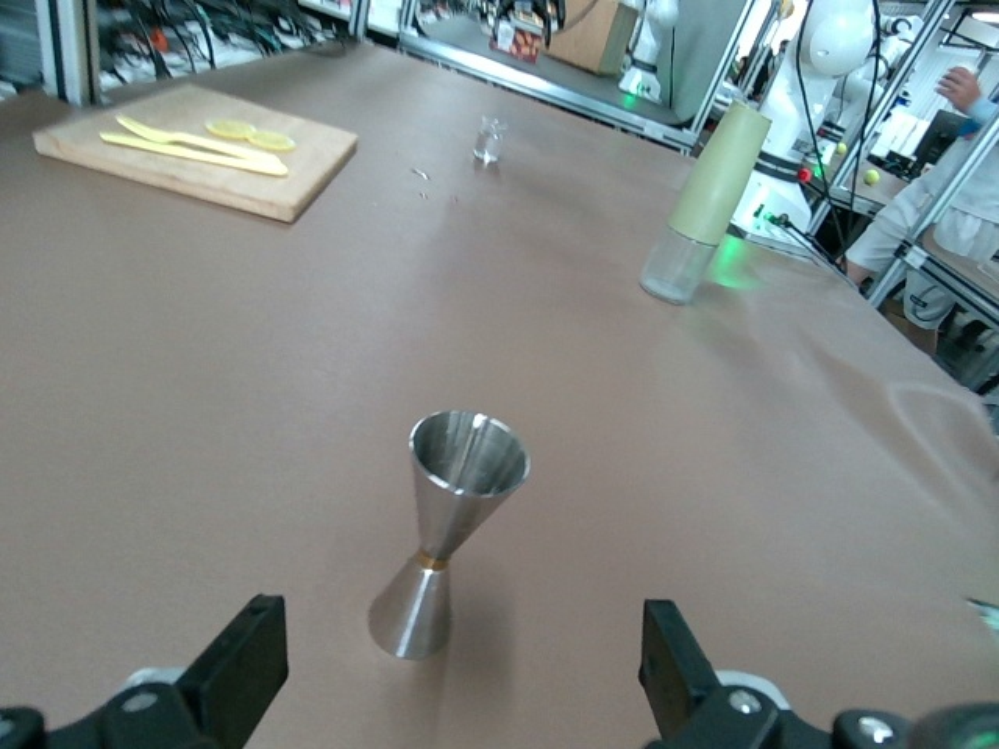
<question>Still short of the jigger seen at [470, 461] after the jaws advance 5cm straight ahead? Yes or no?</question>
<answer>Yes.</answer>
<question>Before grasping, in my camera's picture, do I need to go up or down to point straight at the jigger seen at [470, 461]? Reply in plain English.</question>
<answer>To line up on the jigger seen at [470, 461], the camera view shows the gripper should go up.</answer>
